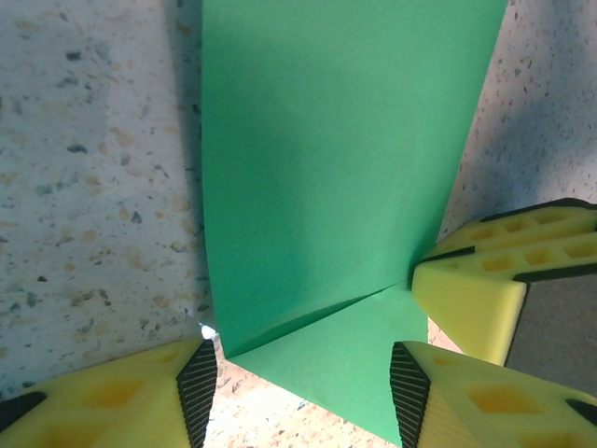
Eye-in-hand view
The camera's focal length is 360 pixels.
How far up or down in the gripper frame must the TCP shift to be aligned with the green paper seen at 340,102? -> Up 2.3 inches
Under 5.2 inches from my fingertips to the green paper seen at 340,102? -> Yes
